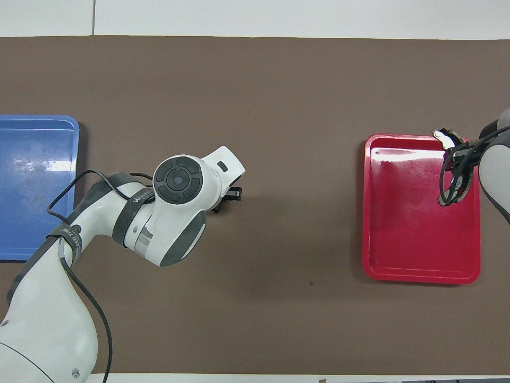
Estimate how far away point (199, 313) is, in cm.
82.7
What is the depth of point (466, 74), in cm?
88.4
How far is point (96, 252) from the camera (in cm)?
83.9
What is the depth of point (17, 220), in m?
0.847
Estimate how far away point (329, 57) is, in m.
0.890
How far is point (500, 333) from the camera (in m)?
0.816
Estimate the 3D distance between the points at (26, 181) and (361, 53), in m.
0.856
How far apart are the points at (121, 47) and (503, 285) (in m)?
1.066
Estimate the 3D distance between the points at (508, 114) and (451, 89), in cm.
40.2
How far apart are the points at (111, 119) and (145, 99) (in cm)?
9.5
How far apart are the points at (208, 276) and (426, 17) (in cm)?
83.4
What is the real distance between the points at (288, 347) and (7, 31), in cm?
102.5
